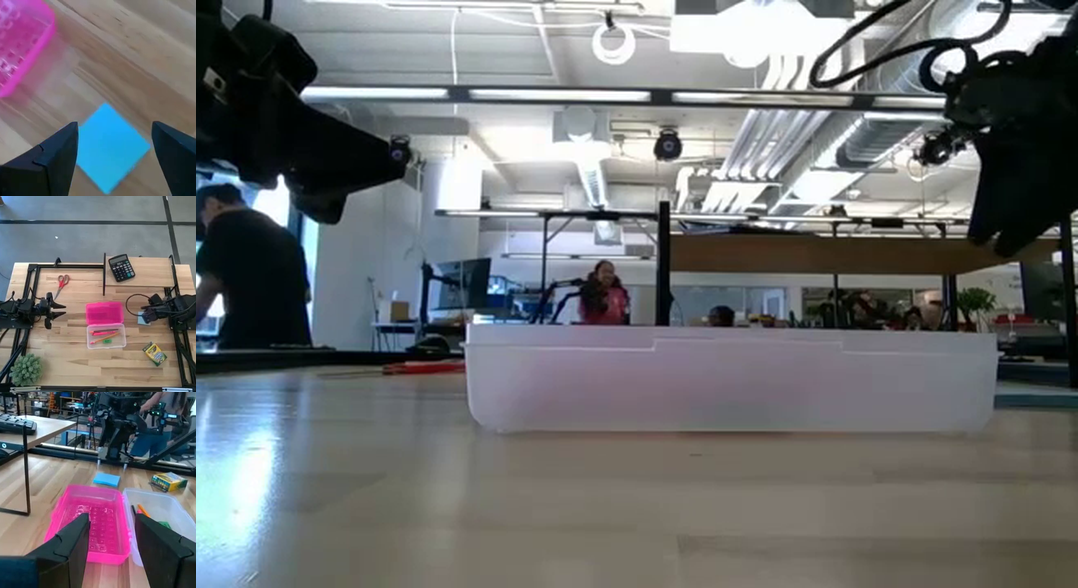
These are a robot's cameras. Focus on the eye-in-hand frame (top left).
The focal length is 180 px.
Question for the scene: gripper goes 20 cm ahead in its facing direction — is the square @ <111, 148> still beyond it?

no

